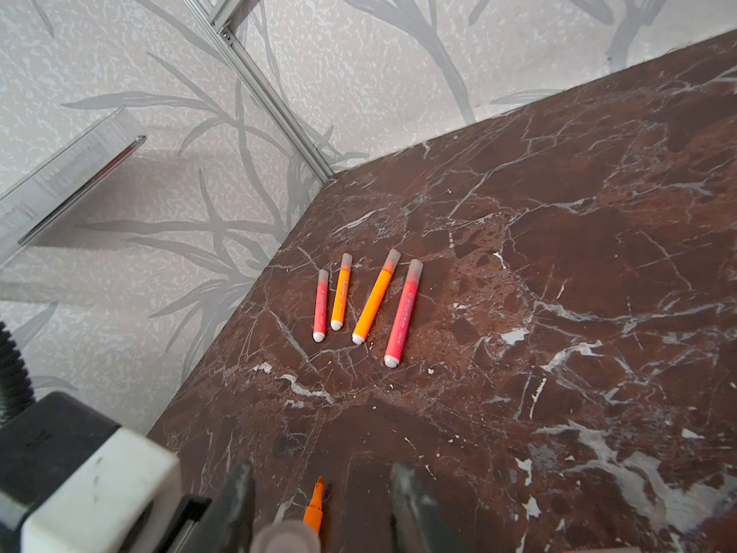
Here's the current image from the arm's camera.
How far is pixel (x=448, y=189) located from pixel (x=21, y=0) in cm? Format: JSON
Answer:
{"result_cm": 74.2}
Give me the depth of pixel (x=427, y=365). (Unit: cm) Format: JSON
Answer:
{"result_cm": 36.0}
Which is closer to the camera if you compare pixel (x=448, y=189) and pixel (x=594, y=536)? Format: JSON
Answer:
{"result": "pixel (x=594, y=536)"}
